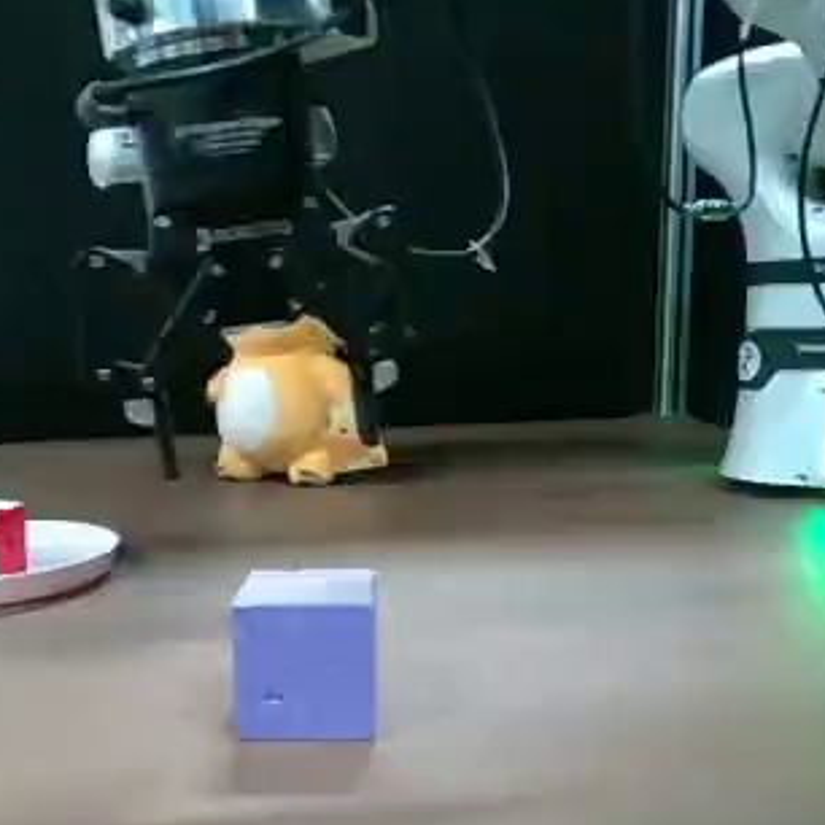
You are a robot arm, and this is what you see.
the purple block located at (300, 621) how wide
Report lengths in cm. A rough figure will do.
6 centimetres
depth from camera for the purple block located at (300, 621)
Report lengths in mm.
431 millimetres
